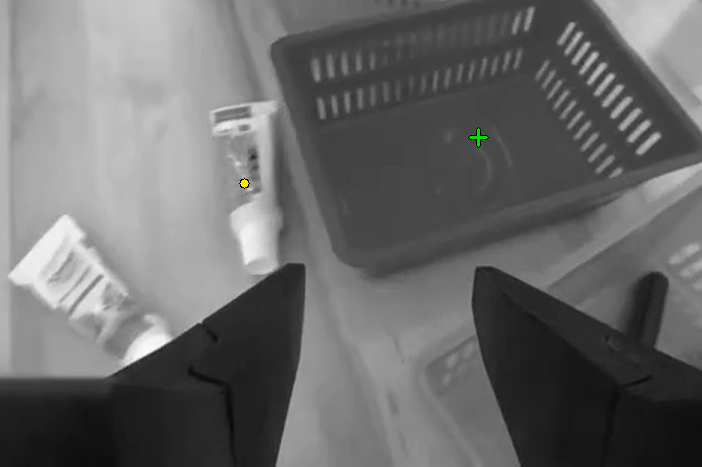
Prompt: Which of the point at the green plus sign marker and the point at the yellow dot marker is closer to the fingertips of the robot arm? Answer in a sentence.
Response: It would be the point at the yellow dot marker.

